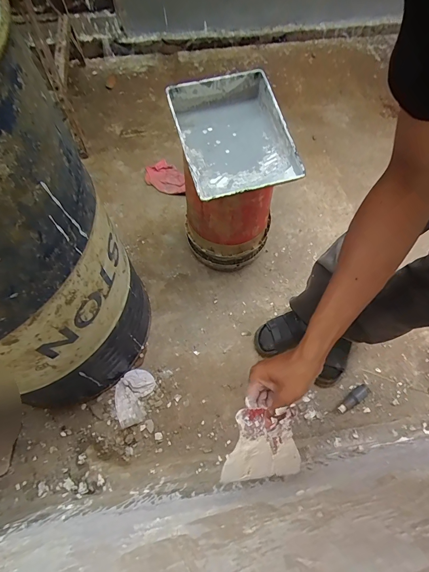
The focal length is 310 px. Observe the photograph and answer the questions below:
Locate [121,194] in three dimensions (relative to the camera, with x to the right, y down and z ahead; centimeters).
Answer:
(-42.5, -42.0, 143.4)

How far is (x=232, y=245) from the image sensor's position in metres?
1.091

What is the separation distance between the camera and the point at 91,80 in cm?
178.6

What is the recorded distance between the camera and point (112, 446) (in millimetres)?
970

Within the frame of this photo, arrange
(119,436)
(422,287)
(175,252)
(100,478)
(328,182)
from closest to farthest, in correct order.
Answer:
1. (422,287)
2. (100,478)
3. (119,436)
4. (175,252)
5. (328,182)

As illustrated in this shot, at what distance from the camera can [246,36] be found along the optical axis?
2153mm

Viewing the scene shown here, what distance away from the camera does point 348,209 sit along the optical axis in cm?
141.1

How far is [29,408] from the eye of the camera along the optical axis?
1.043 m

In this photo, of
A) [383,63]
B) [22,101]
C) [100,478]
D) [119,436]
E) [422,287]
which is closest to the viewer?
[22,101]

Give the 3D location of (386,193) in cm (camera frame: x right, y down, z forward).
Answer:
(19.3, -10.4, 35.1)

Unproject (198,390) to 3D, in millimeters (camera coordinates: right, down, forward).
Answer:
(-53, 354, 1062)

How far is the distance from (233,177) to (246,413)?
60.5 centimetres

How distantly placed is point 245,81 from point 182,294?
0.724 meters

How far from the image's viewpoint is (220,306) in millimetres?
1188

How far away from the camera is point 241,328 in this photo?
1.153 metres

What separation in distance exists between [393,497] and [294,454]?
131 millimetres

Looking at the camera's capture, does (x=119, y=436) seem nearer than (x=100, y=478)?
No

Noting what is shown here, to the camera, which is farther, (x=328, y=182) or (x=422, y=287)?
(x=328, y=182)

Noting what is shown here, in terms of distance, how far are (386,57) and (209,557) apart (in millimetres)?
2575

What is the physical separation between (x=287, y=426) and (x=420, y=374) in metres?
0.899

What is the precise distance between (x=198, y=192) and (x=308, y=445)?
2.491 feet

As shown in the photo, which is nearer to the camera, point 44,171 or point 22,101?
point 22,101

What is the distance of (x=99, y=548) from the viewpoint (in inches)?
16.16
